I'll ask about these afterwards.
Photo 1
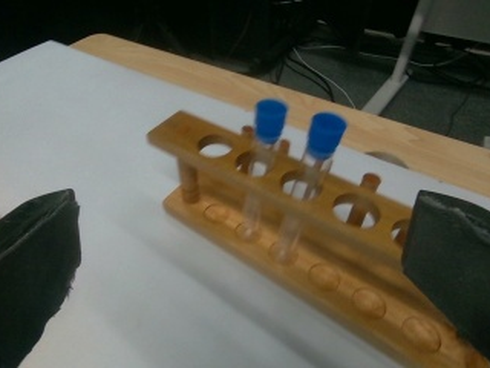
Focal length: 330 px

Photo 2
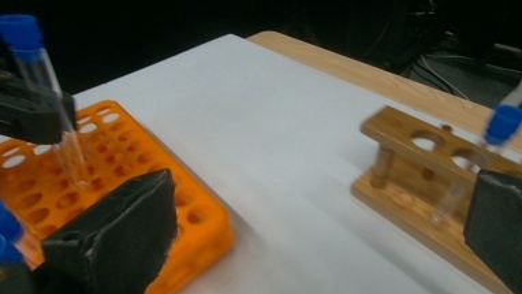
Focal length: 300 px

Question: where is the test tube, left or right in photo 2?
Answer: Left

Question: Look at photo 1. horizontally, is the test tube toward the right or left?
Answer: Right

